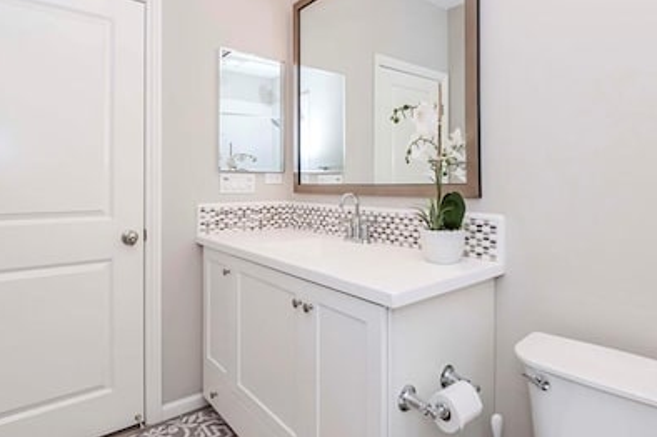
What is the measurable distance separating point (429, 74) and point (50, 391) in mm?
1963

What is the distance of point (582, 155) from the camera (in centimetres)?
108

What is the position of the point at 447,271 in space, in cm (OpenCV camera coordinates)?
(36, 15, 119)

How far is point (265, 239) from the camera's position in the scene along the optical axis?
185 centimetres

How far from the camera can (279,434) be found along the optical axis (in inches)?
56.3

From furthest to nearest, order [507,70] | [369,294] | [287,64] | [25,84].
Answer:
[287,64] > [25,84] > [507,70] > [369,294]

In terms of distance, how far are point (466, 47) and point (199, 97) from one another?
1.28 m

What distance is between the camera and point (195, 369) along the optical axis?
6.70 ft

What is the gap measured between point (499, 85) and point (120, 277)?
173 cm

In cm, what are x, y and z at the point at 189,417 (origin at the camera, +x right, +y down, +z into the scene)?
(-66, 93, 198)

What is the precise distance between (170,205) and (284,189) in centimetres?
64

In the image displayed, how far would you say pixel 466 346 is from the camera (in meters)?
1.22

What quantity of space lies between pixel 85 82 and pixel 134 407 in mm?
1445

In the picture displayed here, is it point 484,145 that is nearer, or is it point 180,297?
point 484,145

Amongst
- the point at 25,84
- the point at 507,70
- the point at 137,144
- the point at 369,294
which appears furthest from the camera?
the point at 137,144

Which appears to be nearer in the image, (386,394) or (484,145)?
(386,394)

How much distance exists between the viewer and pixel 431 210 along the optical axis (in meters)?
1.32

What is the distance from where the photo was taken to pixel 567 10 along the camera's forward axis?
107 centimetres

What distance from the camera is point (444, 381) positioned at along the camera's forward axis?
113 centimetres

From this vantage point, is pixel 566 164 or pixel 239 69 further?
pixel 239 69

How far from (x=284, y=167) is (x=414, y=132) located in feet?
3.11

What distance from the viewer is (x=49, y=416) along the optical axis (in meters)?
1.69

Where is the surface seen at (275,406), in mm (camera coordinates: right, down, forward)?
(-180, 642, 1444)
